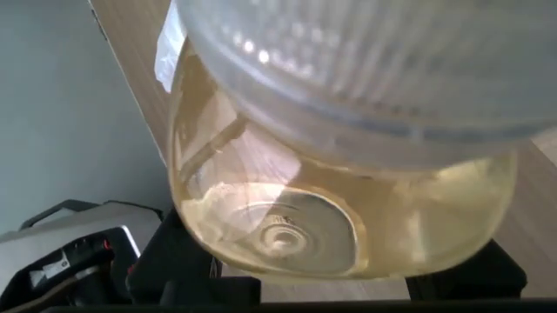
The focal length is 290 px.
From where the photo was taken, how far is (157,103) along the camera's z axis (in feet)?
1.225

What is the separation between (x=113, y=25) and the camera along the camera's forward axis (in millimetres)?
418

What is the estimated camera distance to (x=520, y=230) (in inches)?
13.70

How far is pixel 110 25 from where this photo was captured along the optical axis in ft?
1.369

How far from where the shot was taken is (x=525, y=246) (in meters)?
0.341

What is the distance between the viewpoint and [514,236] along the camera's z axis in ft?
1.130
